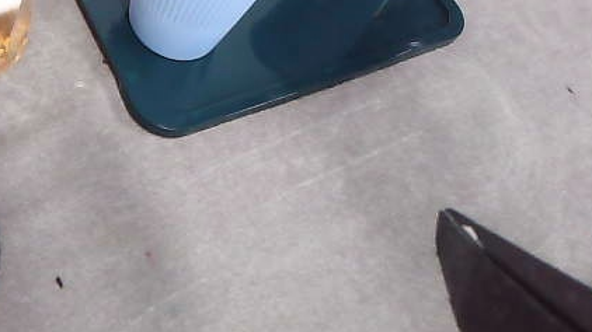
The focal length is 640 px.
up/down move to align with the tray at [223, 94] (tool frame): down 6.6 cm
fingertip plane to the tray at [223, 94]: 23.6 cm
